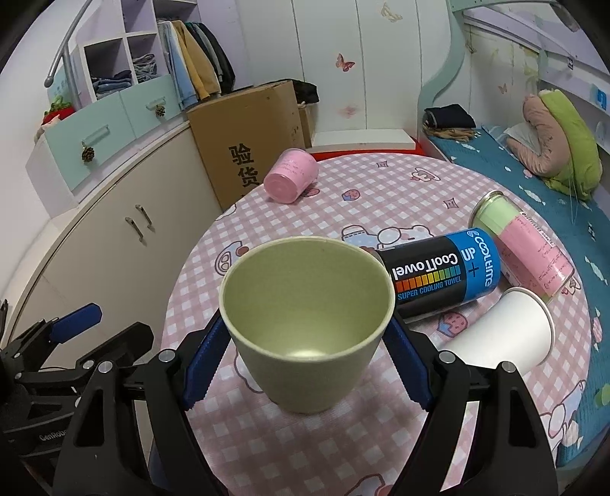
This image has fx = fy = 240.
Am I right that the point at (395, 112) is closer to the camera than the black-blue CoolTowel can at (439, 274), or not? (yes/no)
No.

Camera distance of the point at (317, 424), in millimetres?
I'd estimate 140 millimetres.

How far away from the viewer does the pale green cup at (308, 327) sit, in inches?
Around 5.8 inches.

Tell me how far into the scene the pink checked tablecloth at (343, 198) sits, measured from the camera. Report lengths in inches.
I'd say 13.2 inches.

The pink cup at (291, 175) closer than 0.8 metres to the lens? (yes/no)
Yes.

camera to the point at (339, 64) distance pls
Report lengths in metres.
1.169 metres, roughly.

